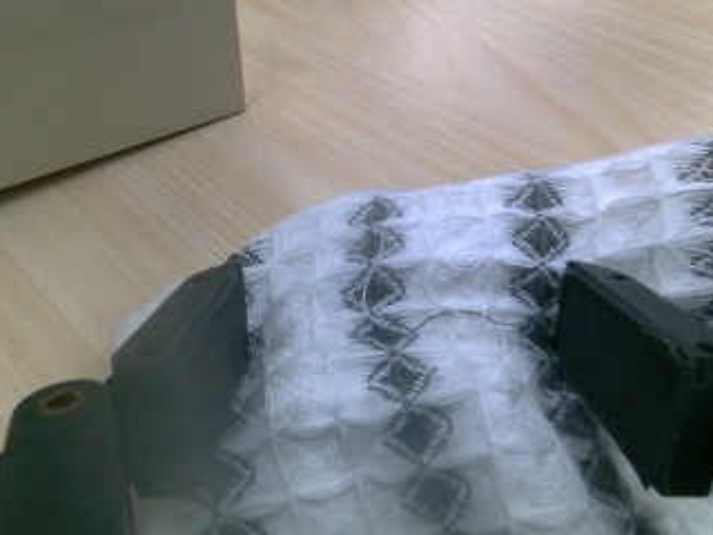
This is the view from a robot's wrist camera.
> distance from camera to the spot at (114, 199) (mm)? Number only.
131
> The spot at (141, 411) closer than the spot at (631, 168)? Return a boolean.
True
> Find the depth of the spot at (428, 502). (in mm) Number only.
78
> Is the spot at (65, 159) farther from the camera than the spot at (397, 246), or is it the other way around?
spot at (65, 159)
